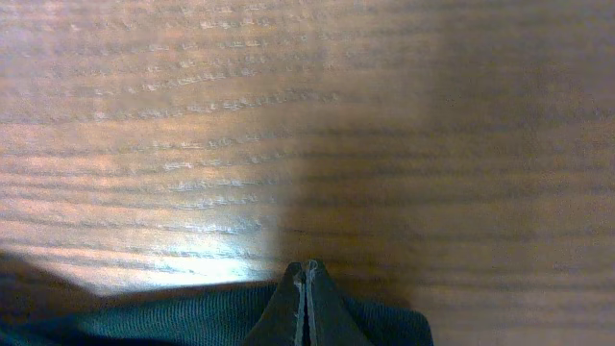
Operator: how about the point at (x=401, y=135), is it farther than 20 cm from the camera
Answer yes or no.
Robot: no
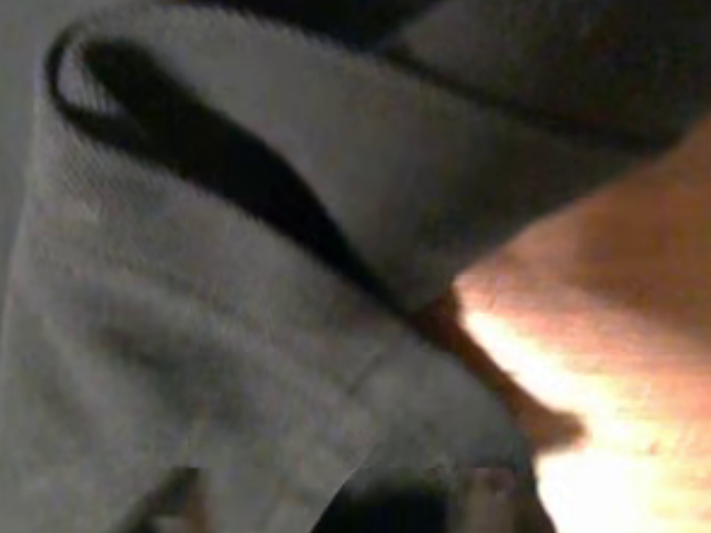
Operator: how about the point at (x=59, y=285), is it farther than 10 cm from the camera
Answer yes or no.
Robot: yes
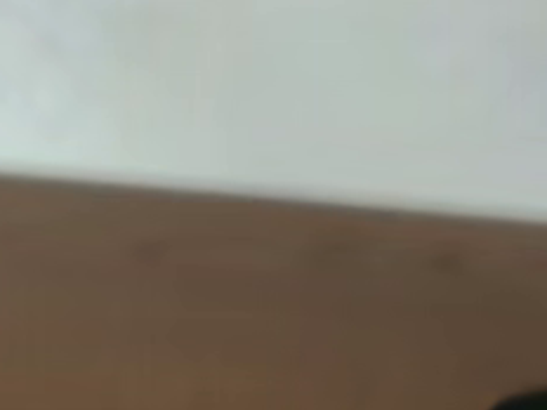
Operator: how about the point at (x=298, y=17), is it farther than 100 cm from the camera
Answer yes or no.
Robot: no
